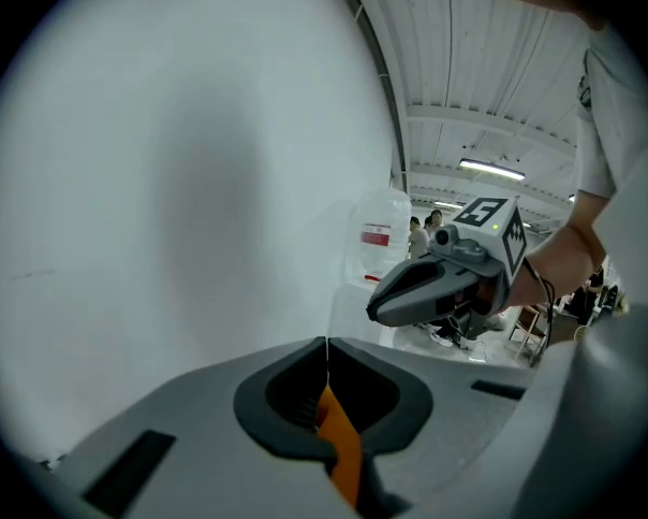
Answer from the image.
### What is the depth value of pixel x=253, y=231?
1.4 ft

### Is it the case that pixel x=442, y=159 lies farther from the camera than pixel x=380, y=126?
yes

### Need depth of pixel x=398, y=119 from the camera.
5.9 ft

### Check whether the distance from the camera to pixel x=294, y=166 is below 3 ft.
yes

